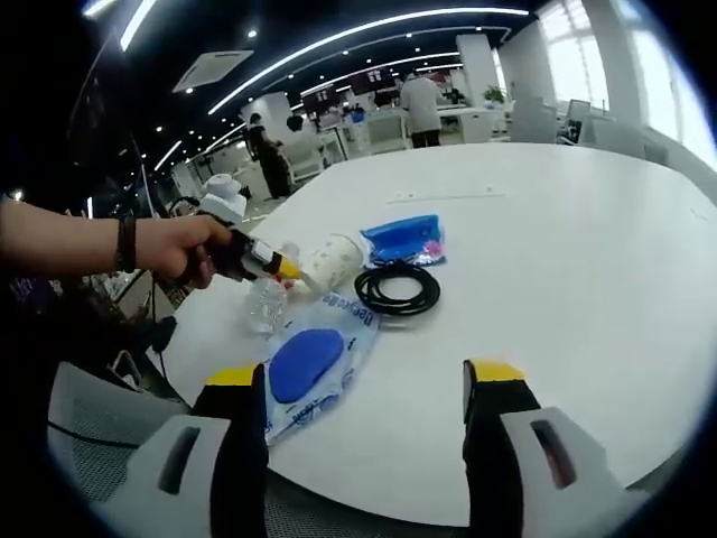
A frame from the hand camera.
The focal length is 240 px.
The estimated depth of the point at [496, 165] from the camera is 611 mm.
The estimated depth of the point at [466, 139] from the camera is 2443 mm.
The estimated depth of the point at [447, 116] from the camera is 2401 mm.
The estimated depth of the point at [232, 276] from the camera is 289 mm.
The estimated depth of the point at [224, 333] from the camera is 348 mm.
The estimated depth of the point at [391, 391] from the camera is 210 mm.
